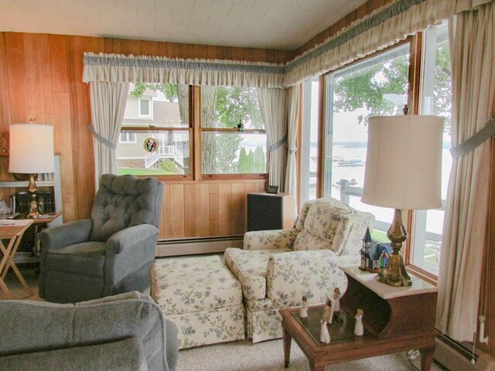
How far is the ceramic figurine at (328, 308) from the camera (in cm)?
173.2
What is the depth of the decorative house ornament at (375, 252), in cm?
189.4
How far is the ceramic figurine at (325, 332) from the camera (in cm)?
162.6
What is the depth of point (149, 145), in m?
4.008
